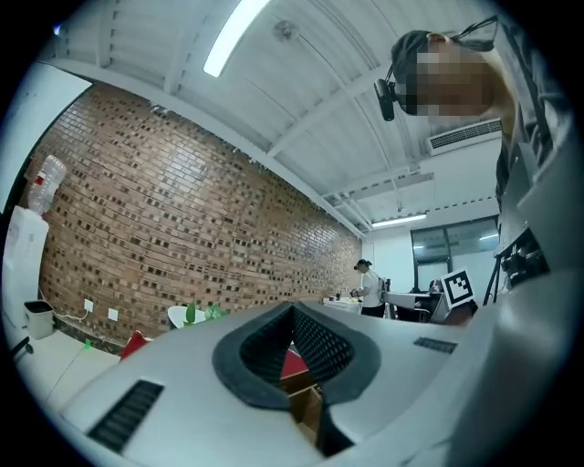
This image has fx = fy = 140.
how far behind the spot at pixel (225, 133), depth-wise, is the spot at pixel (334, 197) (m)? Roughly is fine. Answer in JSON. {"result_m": 2.0}
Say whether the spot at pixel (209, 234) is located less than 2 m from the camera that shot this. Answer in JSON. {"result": true}
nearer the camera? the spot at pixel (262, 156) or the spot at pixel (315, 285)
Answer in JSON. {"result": "spot at pixel (262, 156)"}
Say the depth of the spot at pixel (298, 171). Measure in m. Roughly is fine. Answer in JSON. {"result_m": 3.2}
